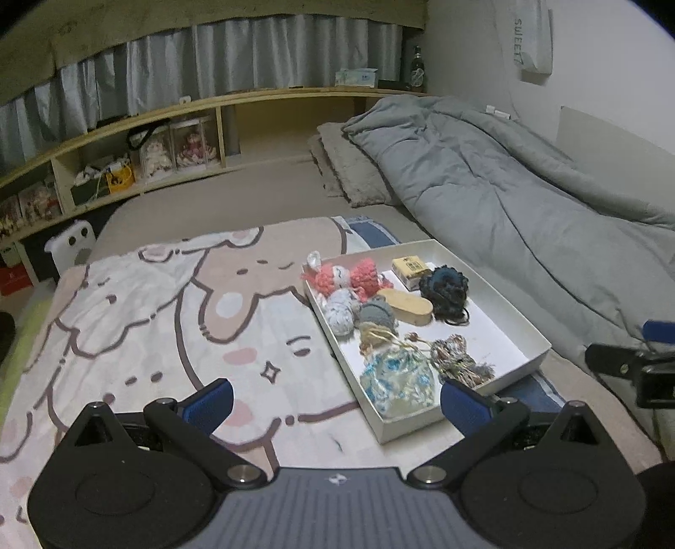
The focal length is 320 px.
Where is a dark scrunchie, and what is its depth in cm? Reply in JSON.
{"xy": [445, 291], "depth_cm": 44.2}
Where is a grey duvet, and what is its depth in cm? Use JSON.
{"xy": [507, 190], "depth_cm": 60.2}
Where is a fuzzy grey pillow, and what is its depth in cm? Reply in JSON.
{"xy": [346, 169], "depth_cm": 86.1}
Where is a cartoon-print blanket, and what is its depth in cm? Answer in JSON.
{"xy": [148, 312], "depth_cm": 46.7}
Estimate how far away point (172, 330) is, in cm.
43.8
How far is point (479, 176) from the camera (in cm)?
68.6
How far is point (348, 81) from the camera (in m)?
1.054
